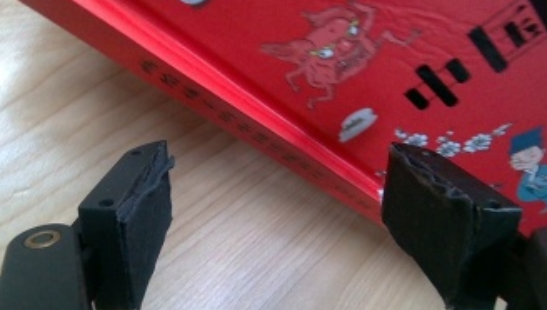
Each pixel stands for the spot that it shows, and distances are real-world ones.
A straight line from the spot at pixel x=262, y=230 to the spot at pixel x=4, y=49 would be 109 millimetres long.
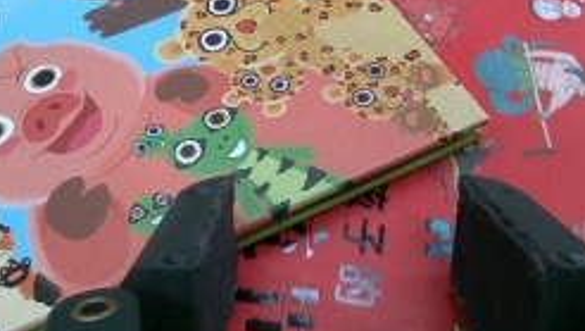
A straight line from the spot at pixel x=148, y=286 to the spot at pixel x=262, y=263 would be 48 millimetres long.
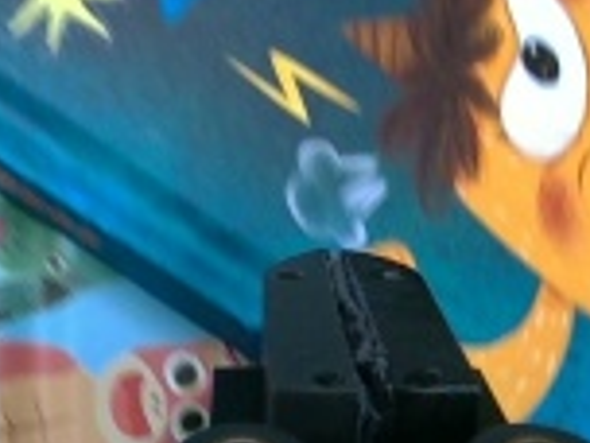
A straight line from the spot at pixel x=374, y=254 to the spot at pixel x=149, y=417 would be 36 millimetres long.
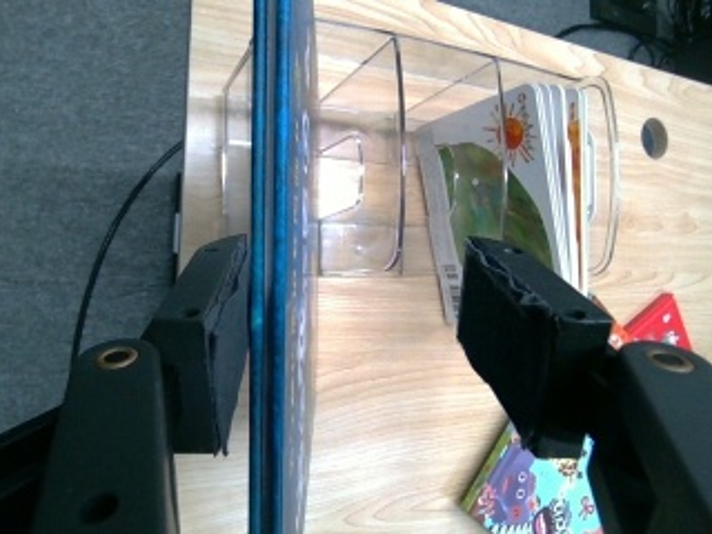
A straight line from the spot at pixel x=341, y=357 to the spot at pixel x=408, y=359 would be 67 millimetres long.
